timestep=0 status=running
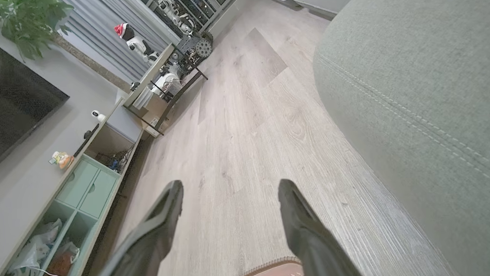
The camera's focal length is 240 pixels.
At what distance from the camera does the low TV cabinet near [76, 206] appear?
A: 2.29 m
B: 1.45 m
B: 1.45 m
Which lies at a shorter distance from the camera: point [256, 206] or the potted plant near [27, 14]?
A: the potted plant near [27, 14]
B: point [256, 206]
B: point [256, 206]
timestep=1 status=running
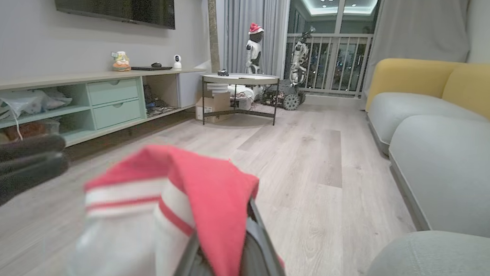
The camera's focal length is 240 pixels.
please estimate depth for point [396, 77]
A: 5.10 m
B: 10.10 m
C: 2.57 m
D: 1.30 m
C: 2.57 m
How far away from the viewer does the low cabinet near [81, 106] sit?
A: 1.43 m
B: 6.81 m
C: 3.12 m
A: 1.43 m
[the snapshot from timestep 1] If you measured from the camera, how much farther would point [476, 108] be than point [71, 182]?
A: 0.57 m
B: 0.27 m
A: 0.57 m
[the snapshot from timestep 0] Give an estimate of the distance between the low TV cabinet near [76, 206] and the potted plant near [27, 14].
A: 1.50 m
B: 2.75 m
B: 2.75 m
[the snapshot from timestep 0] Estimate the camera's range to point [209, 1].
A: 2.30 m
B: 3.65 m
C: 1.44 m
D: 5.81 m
B: 3.65 m
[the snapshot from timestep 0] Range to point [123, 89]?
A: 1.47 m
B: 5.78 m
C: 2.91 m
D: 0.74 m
C: 2.91 m
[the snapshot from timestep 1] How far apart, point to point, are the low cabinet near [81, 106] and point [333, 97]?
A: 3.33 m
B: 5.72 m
A: 3.33 m
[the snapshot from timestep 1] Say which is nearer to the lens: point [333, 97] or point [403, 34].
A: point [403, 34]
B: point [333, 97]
A: point [403, 34]
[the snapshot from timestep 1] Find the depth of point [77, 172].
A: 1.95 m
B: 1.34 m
B: 1.34 m
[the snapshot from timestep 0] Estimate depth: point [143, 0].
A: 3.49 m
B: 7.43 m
A: 3.49 m
